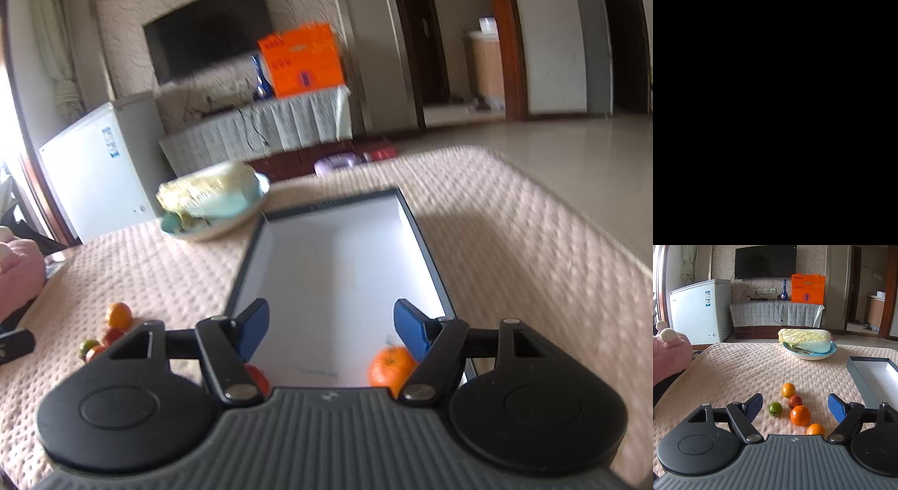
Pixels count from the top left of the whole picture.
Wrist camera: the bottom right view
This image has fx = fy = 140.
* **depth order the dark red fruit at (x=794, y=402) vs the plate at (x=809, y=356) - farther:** plate
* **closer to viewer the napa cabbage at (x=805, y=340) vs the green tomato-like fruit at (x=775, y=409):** green tomato-like fruit
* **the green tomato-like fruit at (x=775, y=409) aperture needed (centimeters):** 2.6
